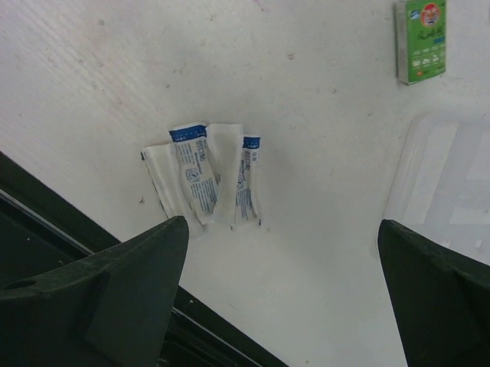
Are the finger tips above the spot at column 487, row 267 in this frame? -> yes
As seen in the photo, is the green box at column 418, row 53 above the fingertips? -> yes
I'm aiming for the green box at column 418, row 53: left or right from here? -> right
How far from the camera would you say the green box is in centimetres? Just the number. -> 24.1
